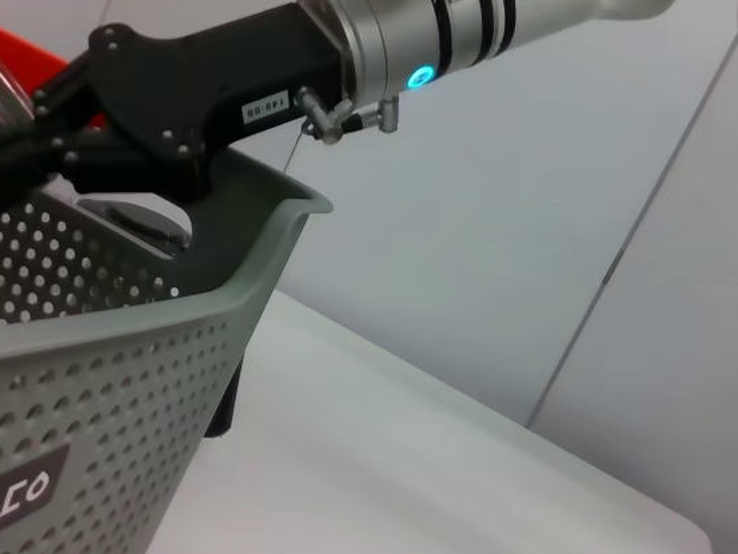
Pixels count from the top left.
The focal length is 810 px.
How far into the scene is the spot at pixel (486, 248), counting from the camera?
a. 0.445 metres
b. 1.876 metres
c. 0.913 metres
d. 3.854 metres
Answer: c
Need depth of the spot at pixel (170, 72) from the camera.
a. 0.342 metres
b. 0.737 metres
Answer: a
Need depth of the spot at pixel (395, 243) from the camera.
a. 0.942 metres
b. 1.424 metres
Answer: a
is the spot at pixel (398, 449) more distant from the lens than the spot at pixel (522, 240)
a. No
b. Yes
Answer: a
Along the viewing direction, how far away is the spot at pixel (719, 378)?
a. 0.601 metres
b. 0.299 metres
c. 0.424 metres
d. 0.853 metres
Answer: d
